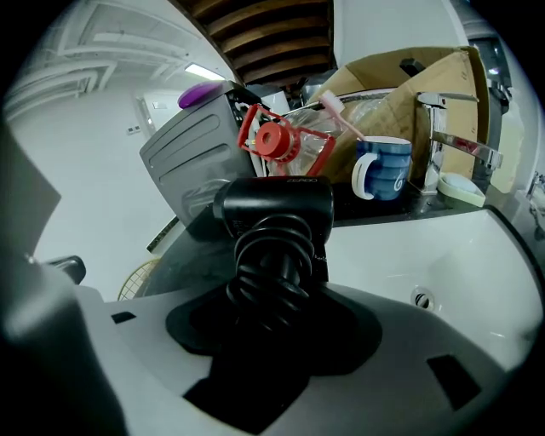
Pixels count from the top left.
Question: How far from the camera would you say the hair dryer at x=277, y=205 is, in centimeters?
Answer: 11.1 cm.

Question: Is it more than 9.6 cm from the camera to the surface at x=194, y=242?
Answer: Yes.

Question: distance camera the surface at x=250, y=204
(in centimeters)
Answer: 11.4 cm.

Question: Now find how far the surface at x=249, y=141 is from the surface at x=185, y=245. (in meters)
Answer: 0.319 m.

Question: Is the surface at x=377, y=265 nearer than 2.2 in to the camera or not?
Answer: No.

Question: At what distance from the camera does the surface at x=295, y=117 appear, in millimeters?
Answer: 259 mm.

